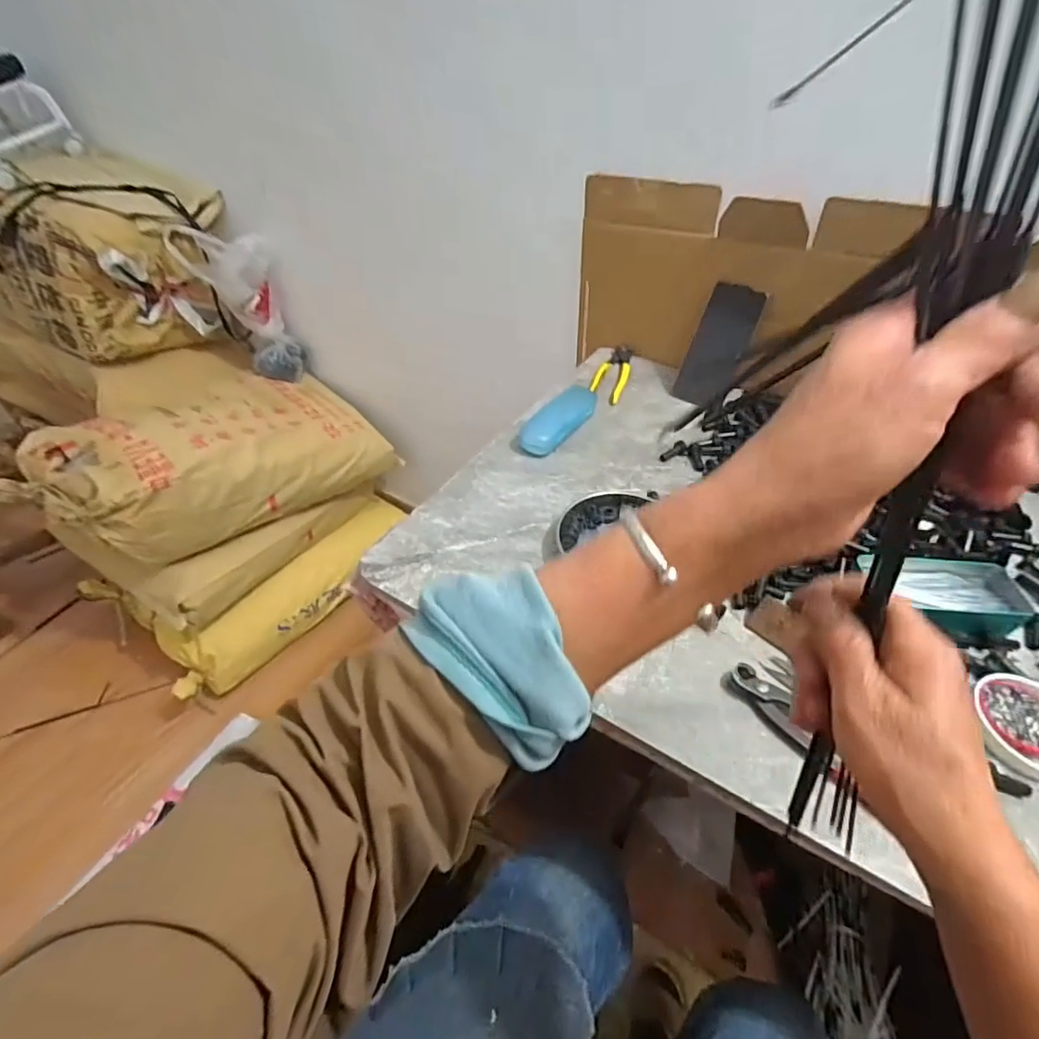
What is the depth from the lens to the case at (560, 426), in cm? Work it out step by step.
Edge pixels: (522, 452), (590, 389)
Real span across the line of sight ≈ 12.3 cm
Apparent span = √((590 − 522)² + (452 − 389)²) = 93 px
Focal length ≈ 550 px
Depth = focal length × real span ÷ apparent span = 550 × 12.3 ÷ 93 = 72.7 cm
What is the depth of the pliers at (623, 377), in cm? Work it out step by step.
Edge pixels: (619, 346), (594, 394)
Real span across the line of sight ≈ 8.3 cm
Apparent span = √((619 − 594)² + (394 − 346)²) = 54 px
Depth = focal length × real span ÷ apparent span = 550 × 8.3 ÷ 54 = 84.5 cm
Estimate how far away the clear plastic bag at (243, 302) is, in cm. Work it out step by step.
Edge pixels: (192, 228), (299, 380)
Real span across the line of sight ≈ 42.9 cm
Apparent span = √((299 − 192)² + (380 − 228)²) = 186 px
Depth = focal length × real span ÷ apparent span = 550 × 42.9 ÷ 186 = 126.9 cm
